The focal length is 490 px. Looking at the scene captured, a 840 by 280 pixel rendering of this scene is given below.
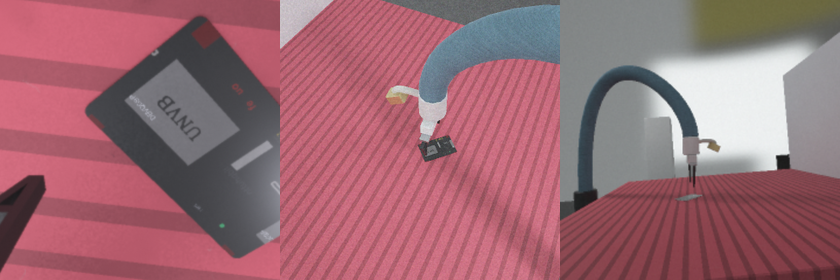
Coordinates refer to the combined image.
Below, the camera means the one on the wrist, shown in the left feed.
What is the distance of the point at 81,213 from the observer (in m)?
0.20

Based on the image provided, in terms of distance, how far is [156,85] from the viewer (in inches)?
6.38

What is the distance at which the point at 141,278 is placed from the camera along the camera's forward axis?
0.21 metres

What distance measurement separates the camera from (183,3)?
0.484 ft

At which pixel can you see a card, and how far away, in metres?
(216, 141), 0.169 metres

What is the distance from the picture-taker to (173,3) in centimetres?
14.8
